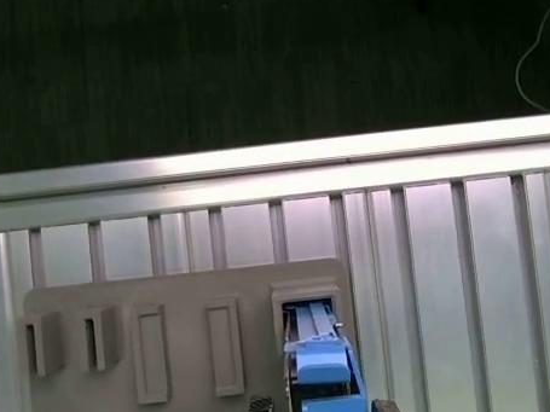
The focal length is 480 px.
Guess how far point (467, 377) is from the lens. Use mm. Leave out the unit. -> 301
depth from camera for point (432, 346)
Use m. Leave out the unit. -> 0.303
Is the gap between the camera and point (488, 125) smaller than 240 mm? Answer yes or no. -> no
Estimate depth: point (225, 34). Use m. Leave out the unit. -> 1.156
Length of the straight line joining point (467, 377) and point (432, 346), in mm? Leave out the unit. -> 30
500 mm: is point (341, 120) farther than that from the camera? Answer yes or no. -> yes
